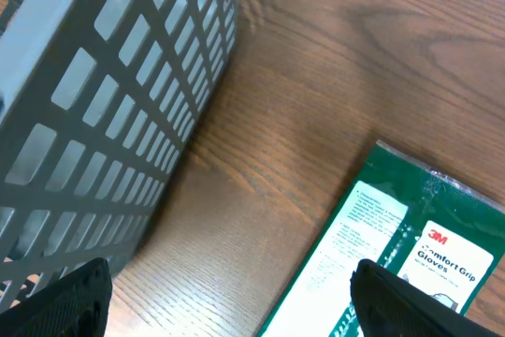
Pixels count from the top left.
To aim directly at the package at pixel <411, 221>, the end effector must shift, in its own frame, down.
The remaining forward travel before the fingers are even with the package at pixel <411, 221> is 6.3 inches.
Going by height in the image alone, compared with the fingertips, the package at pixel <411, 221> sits higher.
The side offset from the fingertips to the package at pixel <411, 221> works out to 6.7 inches right.
